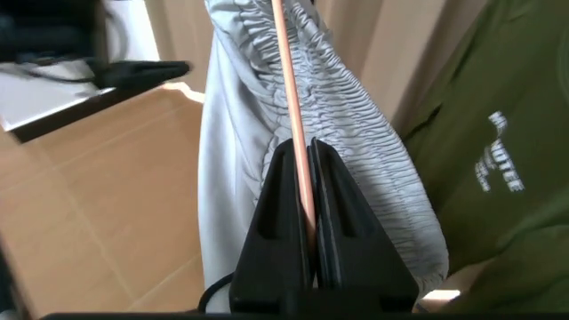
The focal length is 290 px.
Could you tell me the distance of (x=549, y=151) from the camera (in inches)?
14.48

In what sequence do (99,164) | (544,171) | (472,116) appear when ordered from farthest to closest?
(99,164) → (472,116) → (544,171)

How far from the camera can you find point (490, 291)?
453 mm

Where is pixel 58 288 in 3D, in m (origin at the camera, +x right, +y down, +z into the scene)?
(-0.821, 0.457, 1.046)

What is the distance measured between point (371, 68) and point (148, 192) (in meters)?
1.10

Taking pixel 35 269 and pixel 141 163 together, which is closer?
pixel 35 269

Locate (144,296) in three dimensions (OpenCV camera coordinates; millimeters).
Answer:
(-502, 484, 1043)

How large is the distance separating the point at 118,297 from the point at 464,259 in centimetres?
110.3

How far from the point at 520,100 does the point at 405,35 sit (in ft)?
0.86

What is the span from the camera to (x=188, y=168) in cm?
144.4

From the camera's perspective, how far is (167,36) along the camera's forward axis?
154.9cm

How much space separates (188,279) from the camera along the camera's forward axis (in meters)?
1.09

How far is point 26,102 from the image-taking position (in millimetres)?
1448

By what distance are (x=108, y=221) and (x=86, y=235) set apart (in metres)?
0.09

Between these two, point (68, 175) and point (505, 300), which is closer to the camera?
point (505, 300)

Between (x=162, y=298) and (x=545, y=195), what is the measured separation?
44.10 inches

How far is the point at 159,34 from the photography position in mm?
1539

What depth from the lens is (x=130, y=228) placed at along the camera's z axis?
4.005ft

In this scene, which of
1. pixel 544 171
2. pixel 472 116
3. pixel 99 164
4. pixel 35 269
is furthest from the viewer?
pixel 99 164

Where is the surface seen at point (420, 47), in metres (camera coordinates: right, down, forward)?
(0.278, -0.232, 0.575)

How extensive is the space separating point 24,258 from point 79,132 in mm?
723

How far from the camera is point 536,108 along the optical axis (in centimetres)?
39.0

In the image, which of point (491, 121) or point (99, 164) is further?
point (99, 164)
